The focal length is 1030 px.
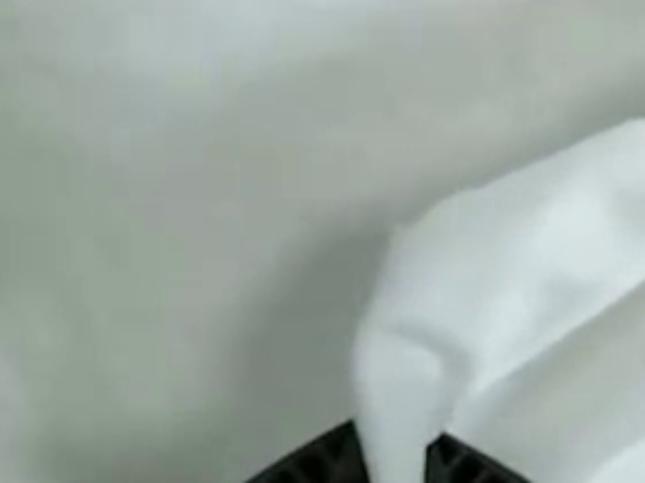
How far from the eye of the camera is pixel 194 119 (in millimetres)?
133

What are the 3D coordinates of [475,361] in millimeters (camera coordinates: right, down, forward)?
(20, 16, 135)

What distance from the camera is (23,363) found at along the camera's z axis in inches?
5.98

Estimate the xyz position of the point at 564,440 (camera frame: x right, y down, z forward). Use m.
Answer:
(0.034, 0.028, 0.143)

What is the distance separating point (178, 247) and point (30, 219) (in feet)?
0.062

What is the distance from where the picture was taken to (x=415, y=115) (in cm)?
13.1

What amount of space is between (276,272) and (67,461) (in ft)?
0.152

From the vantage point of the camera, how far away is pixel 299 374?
150mm

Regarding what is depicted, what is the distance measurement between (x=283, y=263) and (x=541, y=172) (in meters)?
0.037

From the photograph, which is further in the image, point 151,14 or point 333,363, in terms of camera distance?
point 333,363

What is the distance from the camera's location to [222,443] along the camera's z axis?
0.156 m

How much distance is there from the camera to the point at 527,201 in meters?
0.129

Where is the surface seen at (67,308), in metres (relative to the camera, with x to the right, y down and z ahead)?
(-0.035, 0.009, 0.147)

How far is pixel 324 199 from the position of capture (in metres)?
0.137

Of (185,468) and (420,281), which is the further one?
(185,468)

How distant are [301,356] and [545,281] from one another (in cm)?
3.8

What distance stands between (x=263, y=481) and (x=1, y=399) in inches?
2.16

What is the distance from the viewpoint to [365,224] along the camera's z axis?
0.138 meters

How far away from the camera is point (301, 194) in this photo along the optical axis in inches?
5.39

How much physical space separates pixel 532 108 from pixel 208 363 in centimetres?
5.9
